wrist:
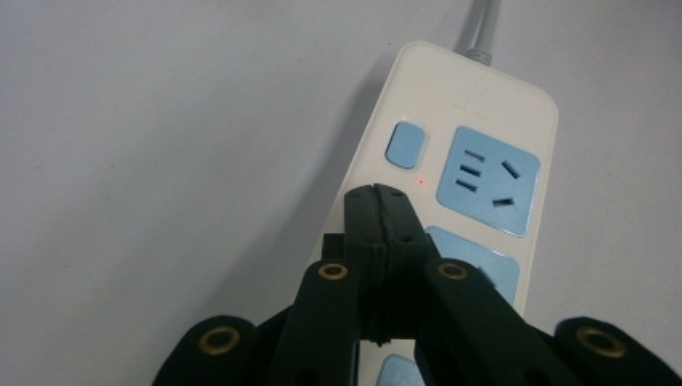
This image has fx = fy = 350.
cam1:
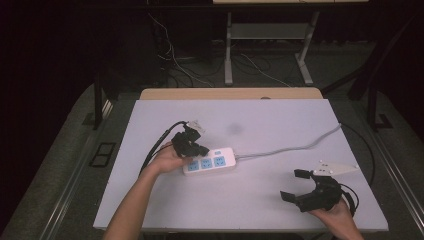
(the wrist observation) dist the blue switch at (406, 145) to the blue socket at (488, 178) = 32 millimetres.
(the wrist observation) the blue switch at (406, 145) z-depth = 128 millimetres.
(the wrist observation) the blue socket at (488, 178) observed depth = 127 millimetres.
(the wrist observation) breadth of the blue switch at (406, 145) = 12 millimetres.
